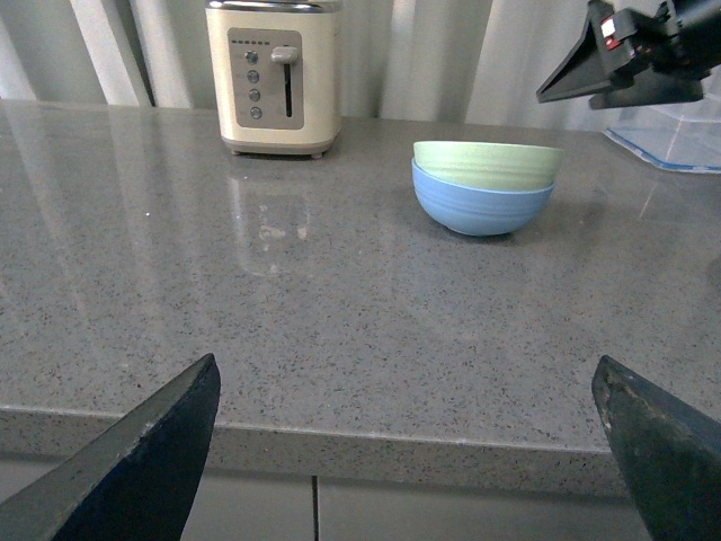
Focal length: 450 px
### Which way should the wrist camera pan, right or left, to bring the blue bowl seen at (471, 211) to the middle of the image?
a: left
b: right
b

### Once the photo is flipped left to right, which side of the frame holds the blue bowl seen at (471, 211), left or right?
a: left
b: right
a

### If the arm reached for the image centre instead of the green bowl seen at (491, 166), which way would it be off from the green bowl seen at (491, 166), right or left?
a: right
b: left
b

